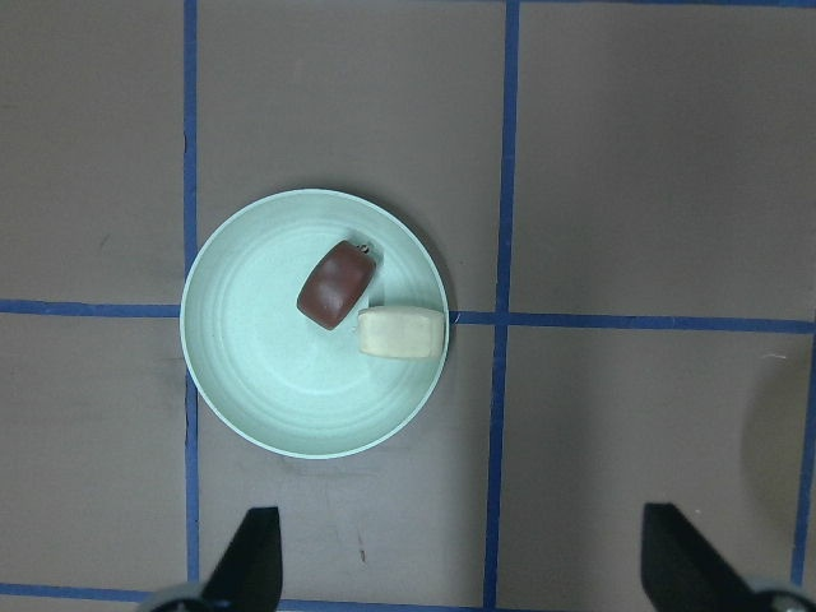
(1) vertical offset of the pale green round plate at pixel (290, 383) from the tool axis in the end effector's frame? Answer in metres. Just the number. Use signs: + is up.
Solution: -0.032
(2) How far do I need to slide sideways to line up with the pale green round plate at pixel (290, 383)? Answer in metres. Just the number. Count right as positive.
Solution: -0.107
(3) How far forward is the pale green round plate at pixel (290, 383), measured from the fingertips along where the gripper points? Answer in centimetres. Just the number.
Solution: 29.6
